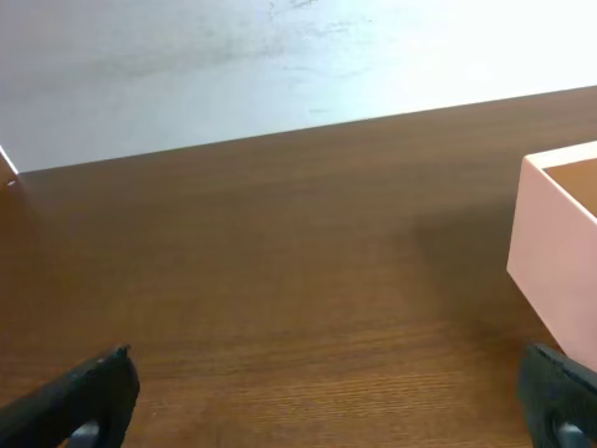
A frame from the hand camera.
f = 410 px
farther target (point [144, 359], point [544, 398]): point [144, 359]
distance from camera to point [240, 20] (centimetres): 54
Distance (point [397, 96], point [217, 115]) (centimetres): 27
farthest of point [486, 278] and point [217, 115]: point [217, 115]
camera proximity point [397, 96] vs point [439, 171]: point [439, 171]
